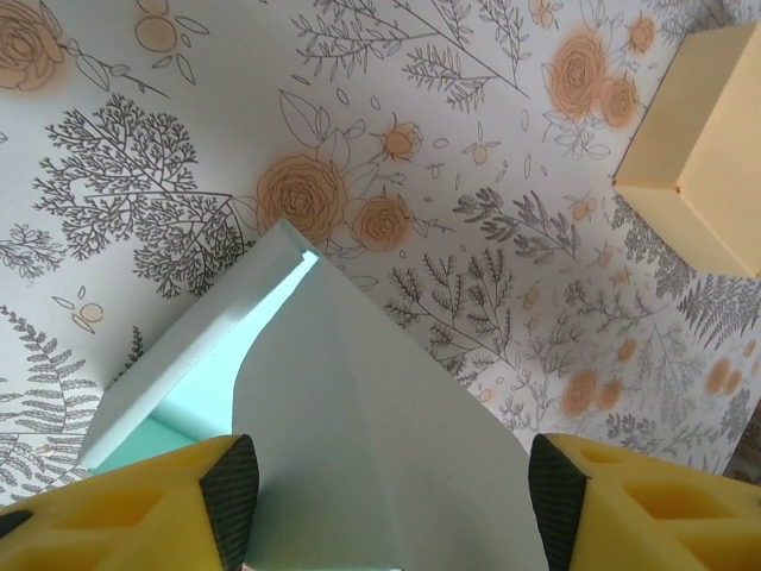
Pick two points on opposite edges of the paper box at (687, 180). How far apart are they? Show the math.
True size ≈ 15.8 cm
Edge pixels: (687, 37), (687, 262)
Apparent size = 262 − 37 = 225 px
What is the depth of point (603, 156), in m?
0.28
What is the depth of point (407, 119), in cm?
21.3
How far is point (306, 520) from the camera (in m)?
0.09
